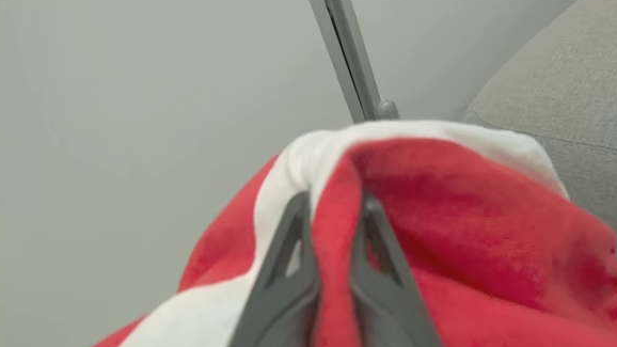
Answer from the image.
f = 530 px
which is deeper pixel 2,226 or pixel 353,1
pixel 353,1
What depth does the camera see pixel 20,29 at in cm?
about 51.7 centimeters
From pixel 449,12, how far is pixel 20,29 in cm?
about 67.6 centimeters
At what distance from the camera does pixel 76,133 appear in cm?
about 56.8 centimeters
Pixel 449,12 is how far from the camera in cm?
about 90.9 centimeters
Compute the depth of pixel 67,117 in camera coordinates. (Unit: cm)
about 55.9 centimeters
what is distance of pixel 38,334 to the camera
(Unit: cm)
about 58.5 centimeters
How far are pixel 353,1 and pixel 76,133 from each other in cm?
about 43.2 centimeters
